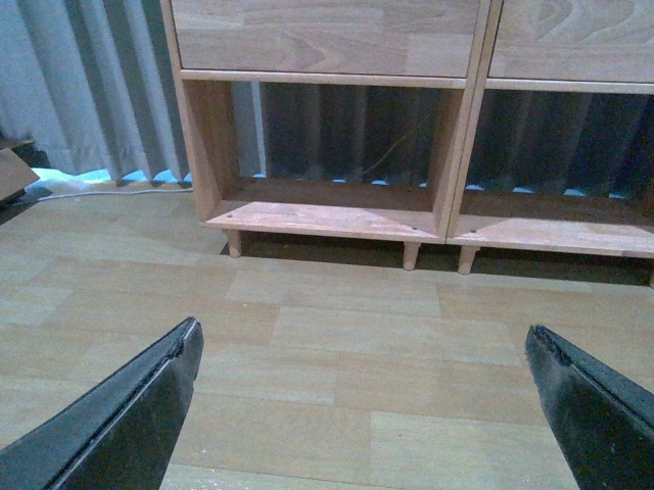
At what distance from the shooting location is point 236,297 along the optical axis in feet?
3.113

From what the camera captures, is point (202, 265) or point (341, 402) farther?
point (202, 265)

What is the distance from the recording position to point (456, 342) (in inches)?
33.23

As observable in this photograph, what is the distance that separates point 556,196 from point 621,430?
1259mm

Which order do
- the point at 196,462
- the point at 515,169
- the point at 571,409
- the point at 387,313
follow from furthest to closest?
the point at 515,169, the point at 387,313, the point at 196,462, the point at 571,409

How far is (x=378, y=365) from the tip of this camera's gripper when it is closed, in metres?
0.720

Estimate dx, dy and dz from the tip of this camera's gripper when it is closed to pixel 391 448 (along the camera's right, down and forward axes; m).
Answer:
(0.095, 0.294, 0.545)

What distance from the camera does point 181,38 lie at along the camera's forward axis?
76.2 centimetres

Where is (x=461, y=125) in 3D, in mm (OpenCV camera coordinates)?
(265, -248, 800)

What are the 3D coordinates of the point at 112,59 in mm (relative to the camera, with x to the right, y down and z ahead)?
(-616, -551, 1164)

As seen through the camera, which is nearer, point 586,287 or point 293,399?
point 293,399

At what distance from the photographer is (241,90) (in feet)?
3.713

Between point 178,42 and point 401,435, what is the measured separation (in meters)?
0.812

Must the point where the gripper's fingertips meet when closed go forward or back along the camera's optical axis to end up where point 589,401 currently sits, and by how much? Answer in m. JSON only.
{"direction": "back", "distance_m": 0.021}

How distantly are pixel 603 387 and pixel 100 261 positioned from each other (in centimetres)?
116.7

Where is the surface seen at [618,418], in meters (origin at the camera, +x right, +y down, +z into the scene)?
(0.053, 0.030, 0.074)

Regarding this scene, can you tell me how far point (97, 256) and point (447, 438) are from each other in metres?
0.945

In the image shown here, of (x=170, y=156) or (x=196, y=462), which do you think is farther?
(x=170, y=156)

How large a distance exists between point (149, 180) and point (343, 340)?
0.981 m

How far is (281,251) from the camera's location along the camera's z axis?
3.646ft

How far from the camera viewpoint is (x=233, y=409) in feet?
2.291

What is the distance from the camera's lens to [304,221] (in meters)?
1.026

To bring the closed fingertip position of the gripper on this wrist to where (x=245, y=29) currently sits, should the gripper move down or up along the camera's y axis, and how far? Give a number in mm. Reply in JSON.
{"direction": "up", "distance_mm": 427}

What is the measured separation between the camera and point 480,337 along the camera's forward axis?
0.857 metres

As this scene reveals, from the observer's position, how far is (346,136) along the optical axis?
1181mm

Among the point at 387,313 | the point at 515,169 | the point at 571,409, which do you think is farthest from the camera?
the point at 515,169

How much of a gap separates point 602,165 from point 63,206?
163.9cm
